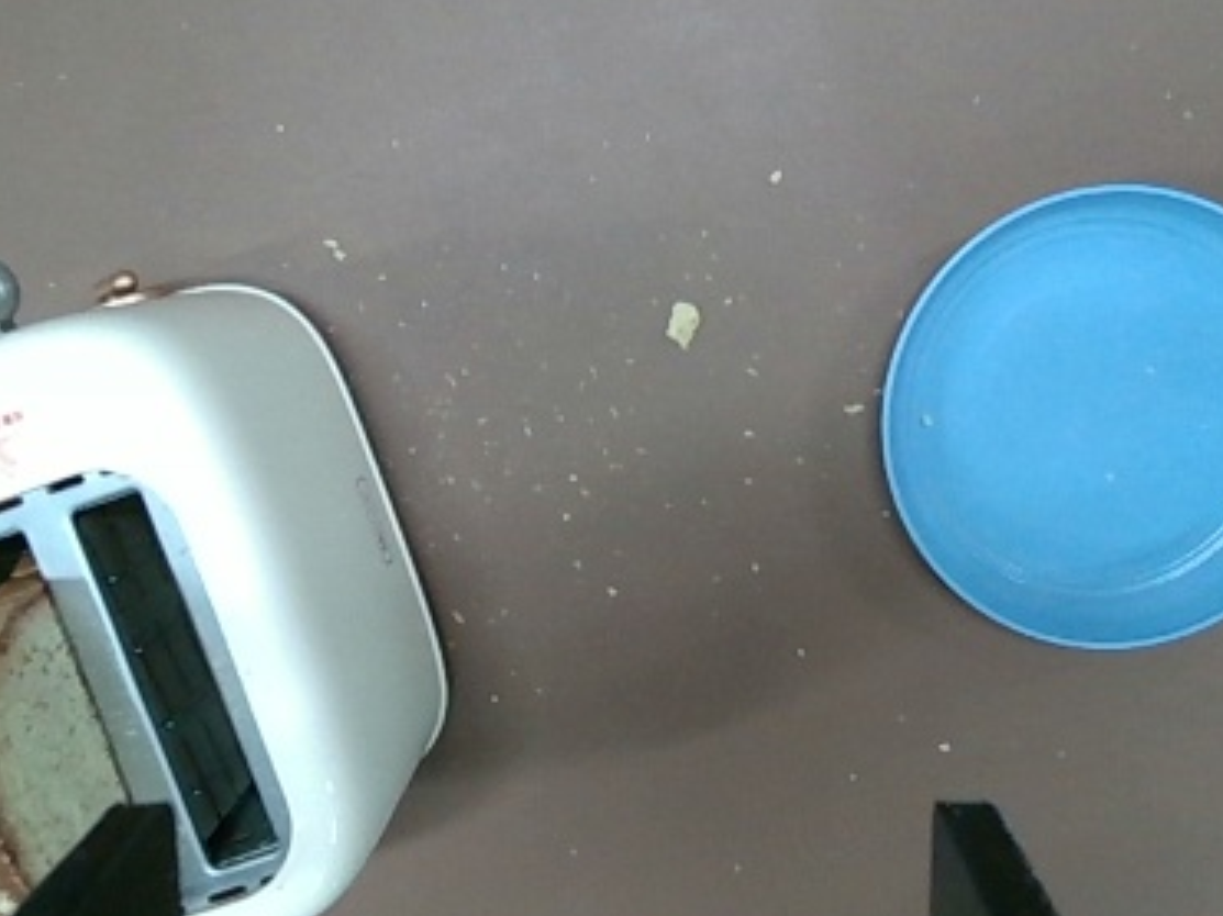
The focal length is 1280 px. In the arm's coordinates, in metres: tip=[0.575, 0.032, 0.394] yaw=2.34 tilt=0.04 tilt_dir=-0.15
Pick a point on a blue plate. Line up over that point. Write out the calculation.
Blue plate: pixel (1115, 383)
Where the gripper would land: (650, 383)
Gap right in the image ≈ 0.202 m
Gap up in the image ≈ -0.004 m
Image right, in the arm's axes = (cos(yaw), sin(yaw)) = (cos(2.34), sin(2.34)) = (-0.696, 0.718)
Image up, in the arm's axes = (-sin(yaw), cos(yaw)) = (-0.718, -0.696)
Move = gap right × image right + gap up × image up = 0.202 × (-0.696, 0.718) + (-0.004) × (-0.718, -0.696) = (-0.138, 0.148) m
New position = tip + move = (0.575, 0.032) + (-0.138, 0.148) = (0.437, 0.180) m
Length of the move = √((-0.138)² + 0.148²) = 0.202 m
Lined up to begin with (within 0.02 m)? 0.202 ≥ 0.02, so no
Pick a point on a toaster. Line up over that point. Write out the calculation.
Toaster: pixel (156, 446)
Where the gripper would land: (650, 383)
Gap right in the image ≈ -0.153 m
Gap up in the image ≈ 0.006 m (measured parallel to the ground, though from here the point appears below the landing spot)
Image right, in the arm's axes = (cos(yaw), sin(yaw)) = (cos(2.34), sin(2.34)) = (-0.696, 0.718)
Image up, in the arm's axes = (-sin(yaw), cos(yaw)) = (-0.718, -0.696)
Move = gap right × image right + gap up × image up = -0.153 × (-0.696, 0.718) + 0.006 × (-0.718, -0.696) = (0.102, -0.114) m
New position = tip + move = (0.575, 0.032) + (0.102, -0.114) = (0.677, -0.082) m
Length of the move = √(0.102² + (-0.114)²) = 0.153 m
Lined up to begin with (within 0.02 m)? 0.153 ≥ 0.02, so no
